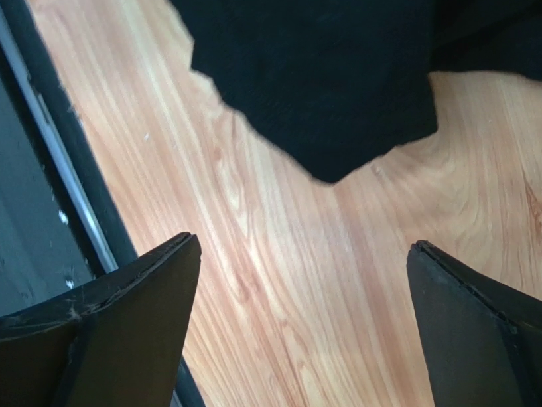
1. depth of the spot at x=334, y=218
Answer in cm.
~19.5 cm
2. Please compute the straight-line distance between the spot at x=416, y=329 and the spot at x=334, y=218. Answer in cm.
~6.5 cm
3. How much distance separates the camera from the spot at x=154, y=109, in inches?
~8.6 in
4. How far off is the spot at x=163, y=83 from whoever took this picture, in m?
~0.212 m
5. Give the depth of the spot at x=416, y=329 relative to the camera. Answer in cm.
~19.5 cm
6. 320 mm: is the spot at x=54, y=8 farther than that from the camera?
Nope
